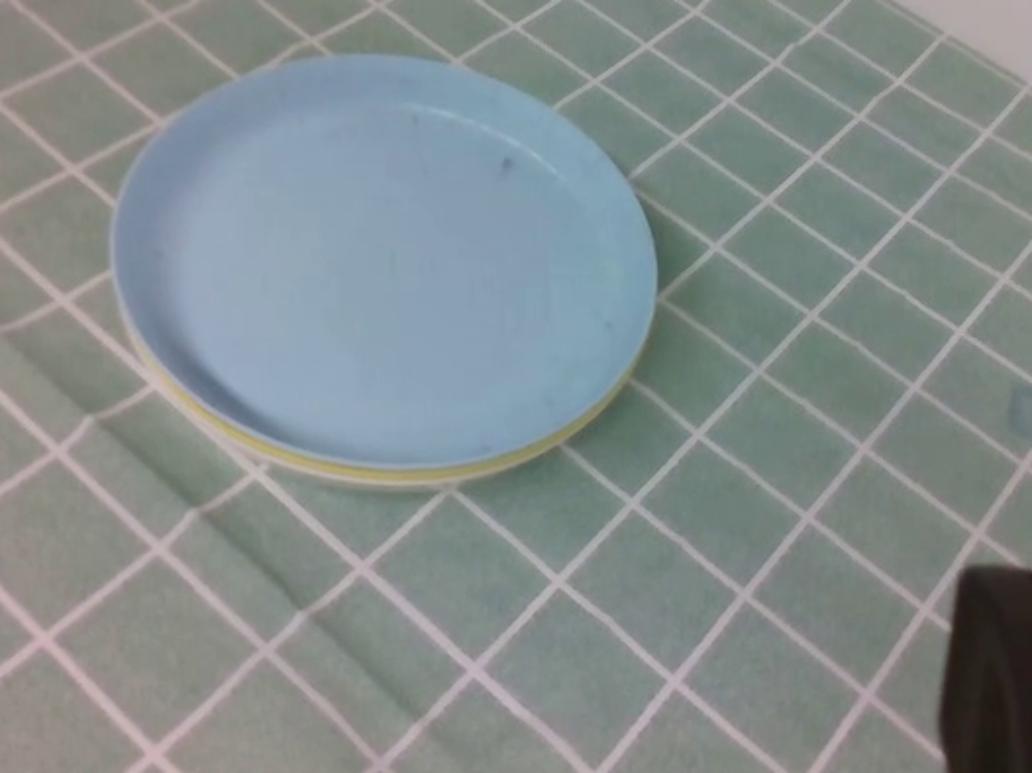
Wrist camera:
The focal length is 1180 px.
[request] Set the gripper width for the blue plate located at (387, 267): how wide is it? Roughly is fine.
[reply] Somewhere near 19 centimeters.
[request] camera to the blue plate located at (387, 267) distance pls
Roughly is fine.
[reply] It's about 44 centimeters away.
